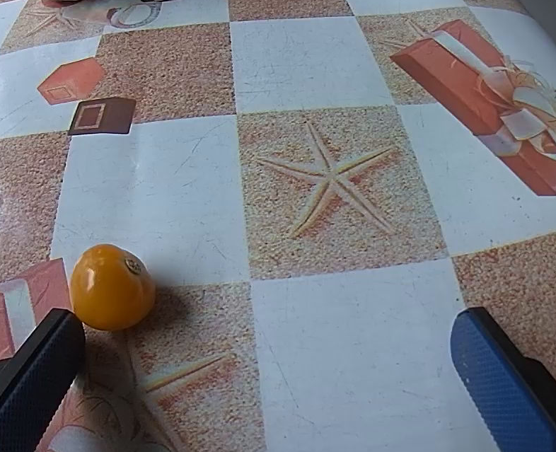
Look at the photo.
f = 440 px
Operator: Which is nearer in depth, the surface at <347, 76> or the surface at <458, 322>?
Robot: surface at <458, 322>
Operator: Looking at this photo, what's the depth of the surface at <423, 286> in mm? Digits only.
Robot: 120
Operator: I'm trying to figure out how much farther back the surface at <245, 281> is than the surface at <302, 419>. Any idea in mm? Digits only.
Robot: 20
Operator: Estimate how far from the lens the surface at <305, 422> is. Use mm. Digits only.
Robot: 102
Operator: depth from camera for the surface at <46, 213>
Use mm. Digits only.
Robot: 132
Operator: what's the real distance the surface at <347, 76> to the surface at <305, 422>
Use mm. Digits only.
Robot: 129
